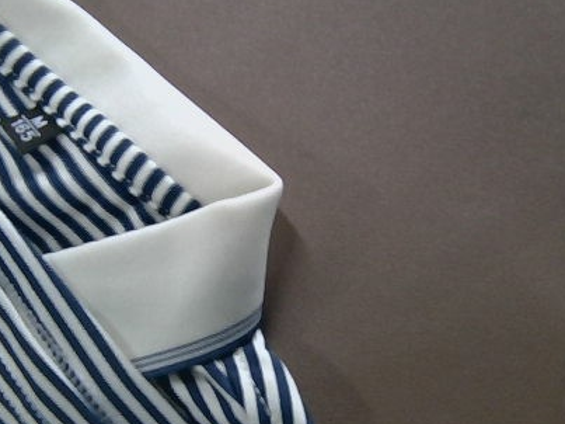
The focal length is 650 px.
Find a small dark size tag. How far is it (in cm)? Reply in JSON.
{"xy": [31, 128], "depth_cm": 19.5}
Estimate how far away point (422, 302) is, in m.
0.17
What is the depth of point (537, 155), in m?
0.17
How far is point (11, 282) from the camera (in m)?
0.19
